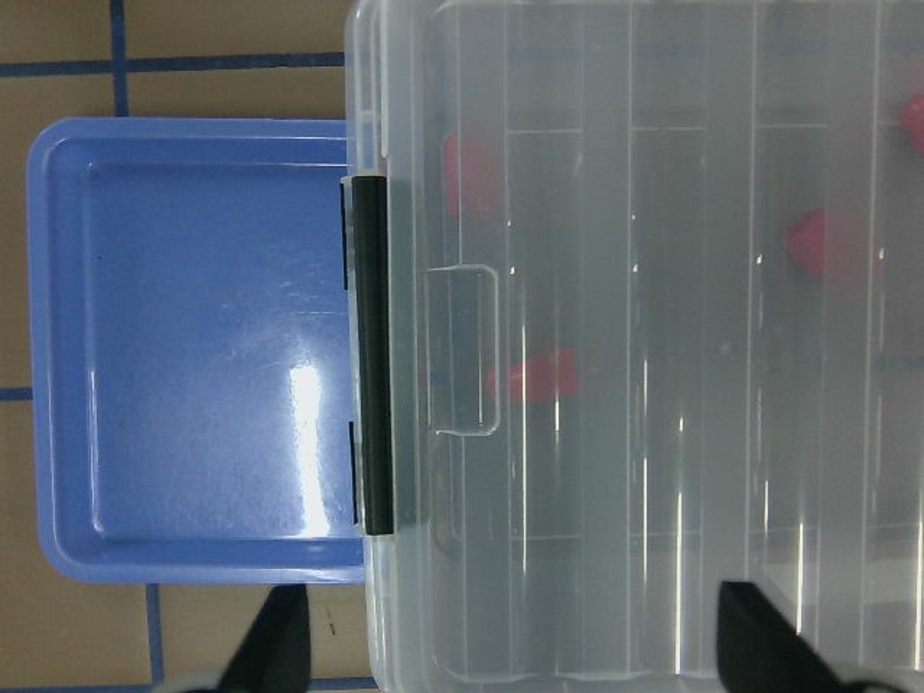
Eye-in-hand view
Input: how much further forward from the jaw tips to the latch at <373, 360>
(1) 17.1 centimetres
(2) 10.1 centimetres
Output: (1)
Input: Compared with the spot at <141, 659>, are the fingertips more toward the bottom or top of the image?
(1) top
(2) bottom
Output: (1)
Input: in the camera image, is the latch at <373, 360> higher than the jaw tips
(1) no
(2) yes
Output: (2)
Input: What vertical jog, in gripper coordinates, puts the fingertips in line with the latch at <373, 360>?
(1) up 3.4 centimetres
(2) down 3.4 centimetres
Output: (1)
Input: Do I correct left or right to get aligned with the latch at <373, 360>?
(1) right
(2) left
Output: (2)
